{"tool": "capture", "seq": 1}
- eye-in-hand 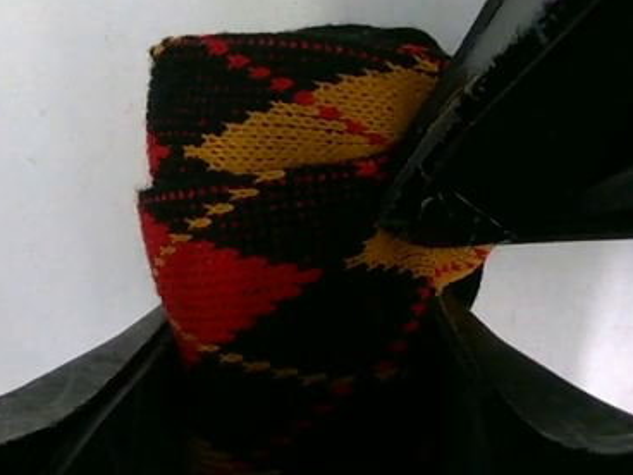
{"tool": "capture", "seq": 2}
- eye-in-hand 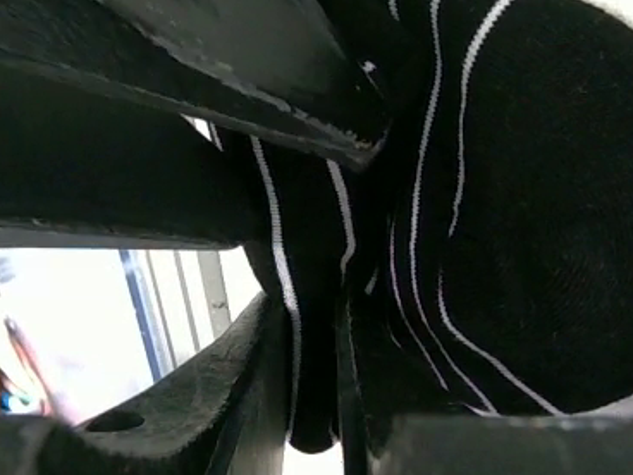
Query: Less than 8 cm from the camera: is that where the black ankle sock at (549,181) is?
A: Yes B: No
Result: B: No
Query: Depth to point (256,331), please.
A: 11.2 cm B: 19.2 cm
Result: A: 11.2 cm
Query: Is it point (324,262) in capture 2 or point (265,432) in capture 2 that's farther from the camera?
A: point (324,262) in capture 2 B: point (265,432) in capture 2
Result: A: point (324,262) in capture 2
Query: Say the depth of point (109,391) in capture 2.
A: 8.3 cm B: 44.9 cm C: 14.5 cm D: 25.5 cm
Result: B: 44.9 cm
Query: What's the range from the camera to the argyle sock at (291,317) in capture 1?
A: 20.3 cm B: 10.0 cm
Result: B: 10.0 cm
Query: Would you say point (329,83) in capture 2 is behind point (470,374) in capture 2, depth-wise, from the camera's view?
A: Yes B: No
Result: B: No
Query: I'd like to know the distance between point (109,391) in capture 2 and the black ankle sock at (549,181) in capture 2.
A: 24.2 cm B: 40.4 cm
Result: B: 40.4 cm
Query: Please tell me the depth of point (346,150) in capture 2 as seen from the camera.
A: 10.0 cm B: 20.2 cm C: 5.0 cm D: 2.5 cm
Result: A: 10.0 cm
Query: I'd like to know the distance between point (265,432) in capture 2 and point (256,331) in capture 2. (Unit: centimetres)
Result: 1.8 cm
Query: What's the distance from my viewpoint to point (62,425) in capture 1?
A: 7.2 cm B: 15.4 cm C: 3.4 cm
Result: A: 7.2 cm
